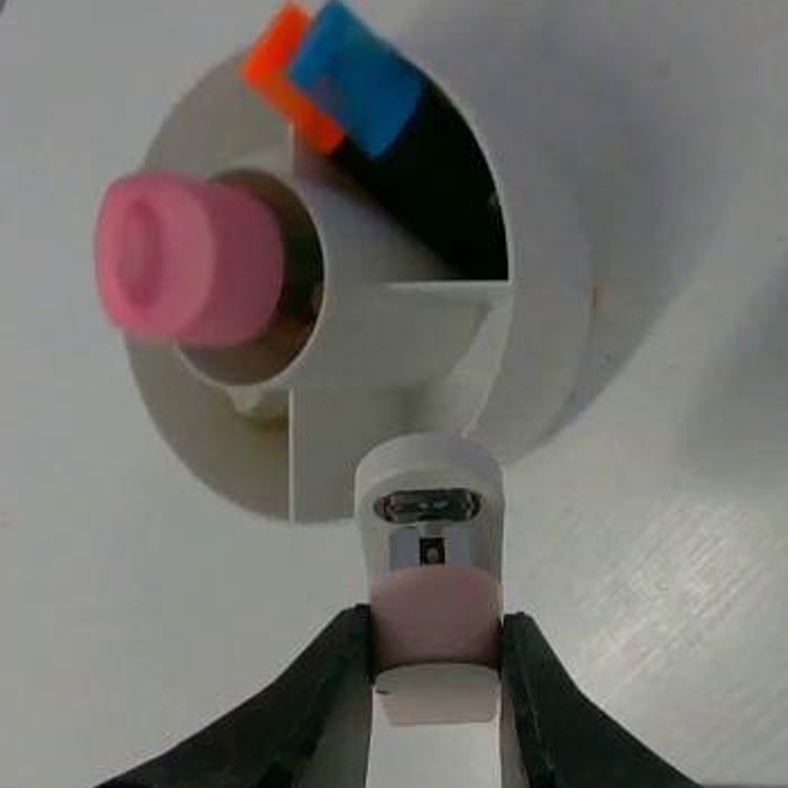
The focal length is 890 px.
(1) Measure the width of the blue cap from the image. Use centimeters. Roughly is fine. Tell me briefly.
Solution: In reality, the blue cap is 3 centimeters wide.
(2) How much distance lies between the white divided dish at 418,348 and the blue cap at 344,66, point to point? Use centimeters. Roughly is fine. Reply in plain English.
Solution: Straight-line distance, the white divided dish at 418,348 to the blue cap at 344,66: 8 centimeters.
(3) Which lies at the greater depth: the blue cap or the white divided dish at 418,348? Use a full sentence.
Solution: Between the blue cap and the white divided dish at 418,348, the greater distance from the camera belongs to the white divided dish.
